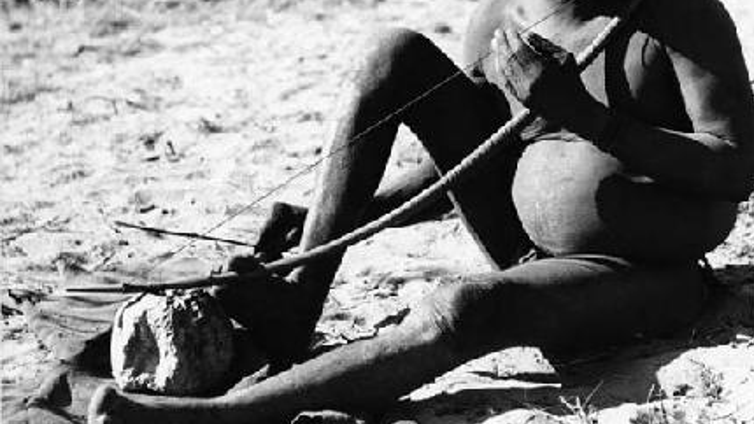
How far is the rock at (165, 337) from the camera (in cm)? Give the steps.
Endpoints: (110, 343), (235, 343)
Real span: about 27.8 cm
Span in the image = 235 - 110 = 125 px
Focal length: about 1450 px
Distance from the camera = focal length * real span / span in the image = 1450 * 27.8 / 125 = 322.5 cm
